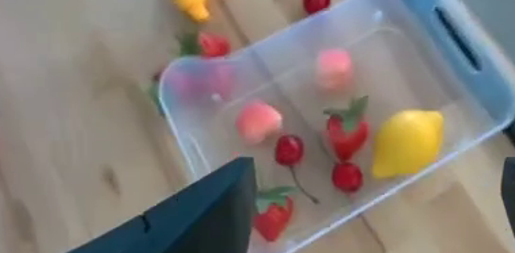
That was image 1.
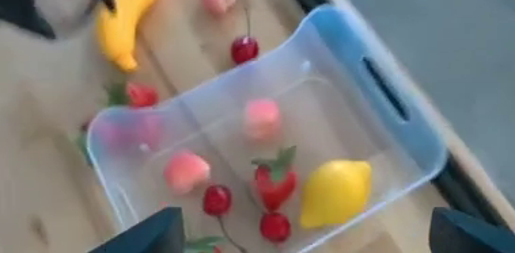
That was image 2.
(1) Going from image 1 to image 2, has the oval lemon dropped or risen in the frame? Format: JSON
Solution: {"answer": "dropped"}
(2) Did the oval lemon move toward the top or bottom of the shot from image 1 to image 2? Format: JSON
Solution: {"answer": "bottom"}
